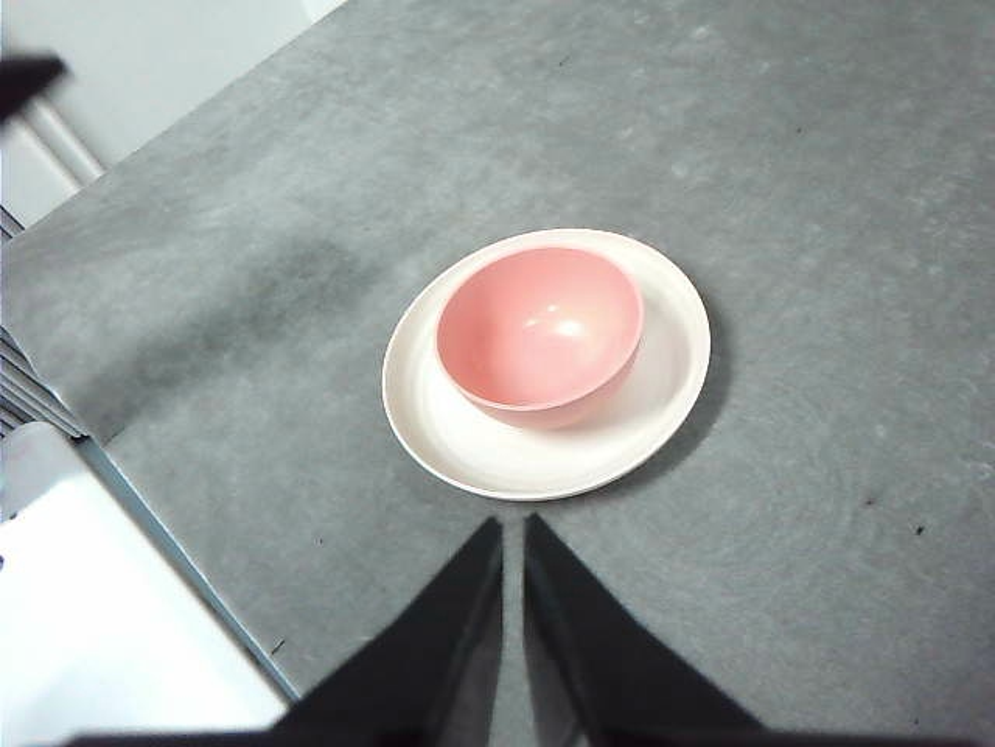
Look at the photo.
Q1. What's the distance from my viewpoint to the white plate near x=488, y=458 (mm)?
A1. Approx. 406 mm.

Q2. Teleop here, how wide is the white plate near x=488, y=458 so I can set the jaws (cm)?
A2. Approx. 20.1 cm.

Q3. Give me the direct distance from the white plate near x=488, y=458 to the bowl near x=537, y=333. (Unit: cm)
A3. Approx. 8.6 cm.

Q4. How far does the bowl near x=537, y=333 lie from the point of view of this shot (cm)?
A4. Approx. 43.9 cm.

